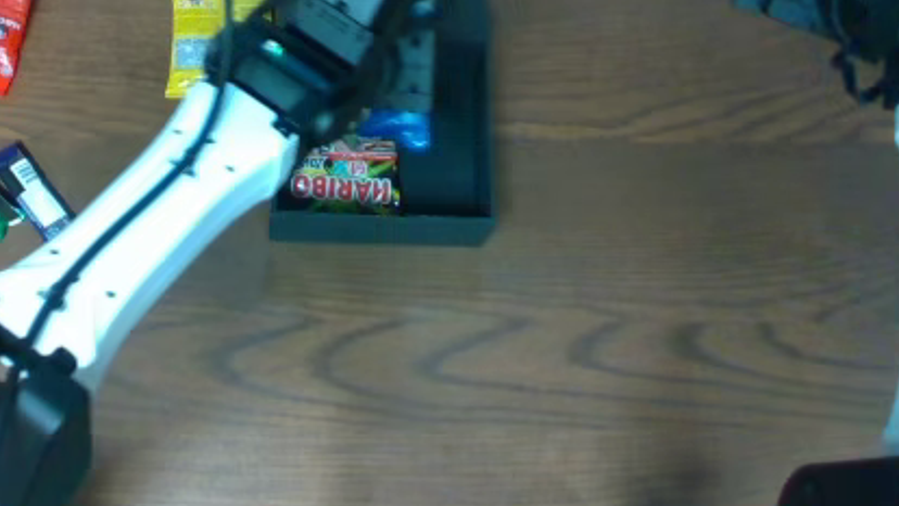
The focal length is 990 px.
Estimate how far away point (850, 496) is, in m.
0.44
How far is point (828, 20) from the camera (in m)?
0.61
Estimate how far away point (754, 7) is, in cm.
66.5
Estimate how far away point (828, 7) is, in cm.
60.3
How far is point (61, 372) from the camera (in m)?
0.43
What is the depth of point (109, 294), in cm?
45.9
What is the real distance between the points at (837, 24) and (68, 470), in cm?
50.7
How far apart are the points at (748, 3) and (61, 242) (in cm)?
48.1
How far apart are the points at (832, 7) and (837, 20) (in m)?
0.009
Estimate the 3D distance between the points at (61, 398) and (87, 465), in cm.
9.6
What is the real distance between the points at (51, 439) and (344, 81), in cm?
24.7
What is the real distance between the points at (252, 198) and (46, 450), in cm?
17.7
